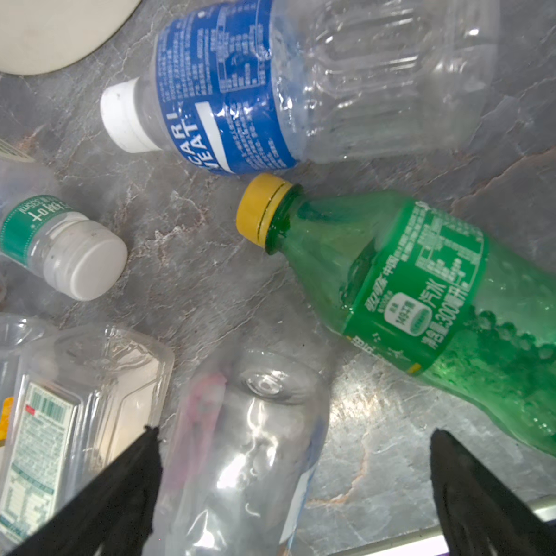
To slide the white-capped blue bottle seen at (x=274, y=84) until it touches the green bottle seen at (x=527, y=340), which way, left or right, must the white-capped blue bottle seen at (x=274, y=84) be pushed as seen in the image?
Right

The green bottle seen at (x=527, y=340) should sit in the middle of the final image. Trimming is not allowed, only adding canvas: which side, right or left?
Right

Scanning the photo from top to bottom, which of the green bottle seen at (x=527, y=340) or the white-capped blue bottle seen at (x=274, y=84) would you reach first?
The white-capped blue bottle

If the photo is rotated 90 degrees clockwise, which ends up farther right: the green bottle seen at (x=527, y=340) or the white-capped blue bottle seen at (x=274, y=84)?
The white-capped blue bottle

